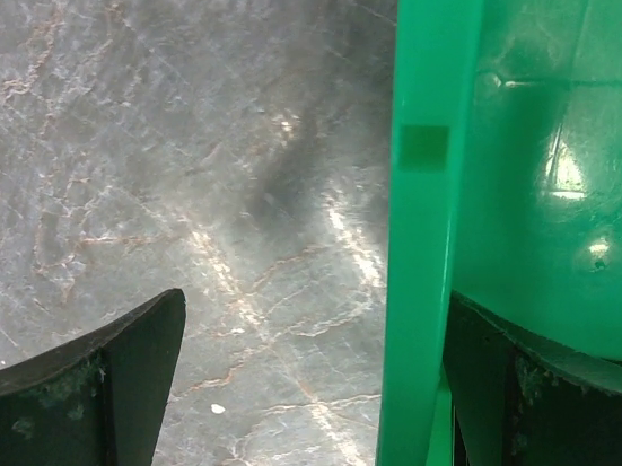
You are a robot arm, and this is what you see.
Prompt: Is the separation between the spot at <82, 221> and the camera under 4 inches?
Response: no

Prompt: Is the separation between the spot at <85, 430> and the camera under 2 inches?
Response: no

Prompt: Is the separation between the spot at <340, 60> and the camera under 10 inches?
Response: yes

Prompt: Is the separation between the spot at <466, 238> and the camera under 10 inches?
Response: yes

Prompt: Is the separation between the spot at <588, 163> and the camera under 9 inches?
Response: yes

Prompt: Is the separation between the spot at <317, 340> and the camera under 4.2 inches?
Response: no

